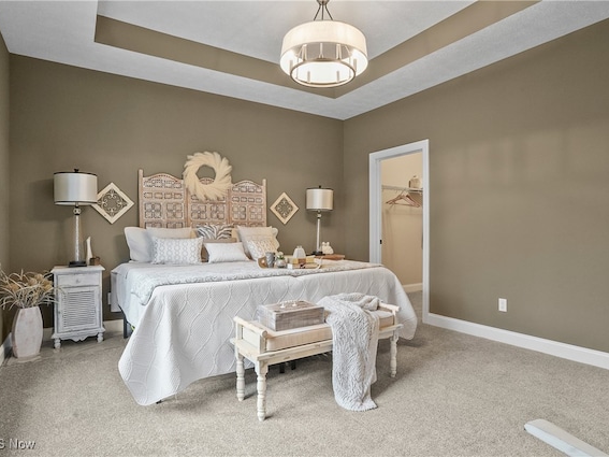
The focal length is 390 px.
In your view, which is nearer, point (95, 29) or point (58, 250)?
point (95, 29)

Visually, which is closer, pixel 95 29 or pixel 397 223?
pixel 95 29

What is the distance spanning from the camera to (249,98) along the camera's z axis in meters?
4.91

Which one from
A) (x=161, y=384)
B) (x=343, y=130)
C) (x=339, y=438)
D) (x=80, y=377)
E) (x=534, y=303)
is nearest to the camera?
(x=339, y=438)

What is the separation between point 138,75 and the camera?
425 cm

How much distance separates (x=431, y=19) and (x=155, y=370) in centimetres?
353

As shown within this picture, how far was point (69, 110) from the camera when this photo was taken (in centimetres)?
401

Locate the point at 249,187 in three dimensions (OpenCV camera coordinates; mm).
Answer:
(-689, -517, 4987)

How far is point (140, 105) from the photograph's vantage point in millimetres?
4328

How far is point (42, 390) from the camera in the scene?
2639 mm

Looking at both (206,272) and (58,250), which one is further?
(58,250)

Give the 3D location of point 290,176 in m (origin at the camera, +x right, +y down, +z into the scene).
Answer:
(-0.19, -0.70, 5.36)

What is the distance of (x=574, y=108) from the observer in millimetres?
3139

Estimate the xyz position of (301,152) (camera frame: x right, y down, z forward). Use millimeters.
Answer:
(-41, -1058, 5443)

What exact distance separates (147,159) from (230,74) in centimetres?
130

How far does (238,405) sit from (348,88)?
365cm

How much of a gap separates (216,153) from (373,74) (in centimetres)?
203

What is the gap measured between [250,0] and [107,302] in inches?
126

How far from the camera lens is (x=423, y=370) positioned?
2894 mm

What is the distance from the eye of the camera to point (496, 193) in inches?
147

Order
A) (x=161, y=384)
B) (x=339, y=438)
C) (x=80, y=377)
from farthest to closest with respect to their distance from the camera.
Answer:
1. (x=80, y=377)
2. (x=161, y=384)
3. (x=339, y=438)

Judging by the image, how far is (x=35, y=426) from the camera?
217 cm

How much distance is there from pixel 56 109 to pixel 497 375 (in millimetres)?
4594
